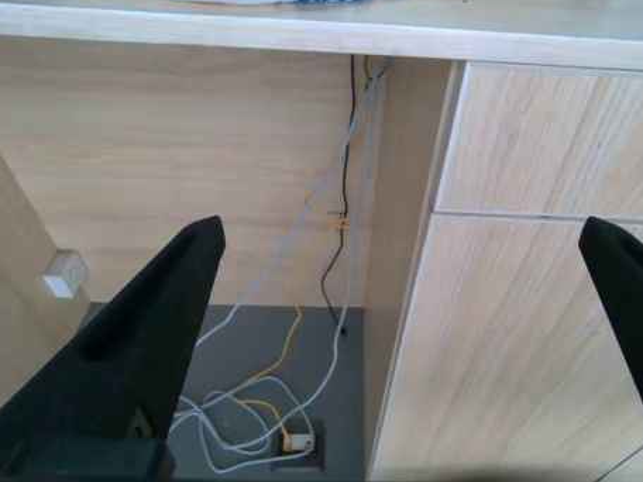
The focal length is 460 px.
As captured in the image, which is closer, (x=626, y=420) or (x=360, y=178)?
(x=626, y=420)

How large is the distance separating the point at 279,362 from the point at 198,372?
203 millimetres

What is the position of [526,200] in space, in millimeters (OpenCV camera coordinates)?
(148, -29, 325)

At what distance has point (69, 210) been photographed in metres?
1.124

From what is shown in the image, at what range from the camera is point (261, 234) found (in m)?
1.130

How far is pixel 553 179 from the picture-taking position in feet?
1.016

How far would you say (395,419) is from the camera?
2.116 feet

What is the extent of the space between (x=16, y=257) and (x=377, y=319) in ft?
2.595

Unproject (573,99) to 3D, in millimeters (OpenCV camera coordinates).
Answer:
(150, -85, 267)

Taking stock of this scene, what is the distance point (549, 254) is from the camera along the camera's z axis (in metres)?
0.364

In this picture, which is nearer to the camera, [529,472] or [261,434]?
[529,472]

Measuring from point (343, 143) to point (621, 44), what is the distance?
2.289 ft

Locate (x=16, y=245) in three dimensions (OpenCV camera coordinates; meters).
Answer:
(-0.633, 0.011, 1.061)

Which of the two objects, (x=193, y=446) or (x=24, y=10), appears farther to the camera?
(x=193, y=446)

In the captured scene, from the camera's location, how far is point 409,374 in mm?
532

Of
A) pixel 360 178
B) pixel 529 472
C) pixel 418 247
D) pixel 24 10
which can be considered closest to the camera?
pixel 24 10

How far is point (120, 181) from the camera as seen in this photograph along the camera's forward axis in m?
1.050

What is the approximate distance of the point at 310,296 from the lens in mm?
1279

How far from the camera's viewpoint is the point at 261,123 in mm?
920

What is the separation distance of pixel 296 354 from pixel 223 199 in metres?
0.442

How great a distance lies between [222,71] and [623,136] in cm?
71.7

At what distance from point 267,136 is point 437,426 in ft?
2.002

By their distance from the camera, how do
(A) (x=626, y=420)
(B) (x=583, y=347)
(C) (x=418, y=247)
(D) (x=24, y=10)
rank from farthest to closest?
(A) (x=626, y=420)
(B) (x=583, y=347)
(C) (x=418, y=247)
(D) (x=24, y=10)
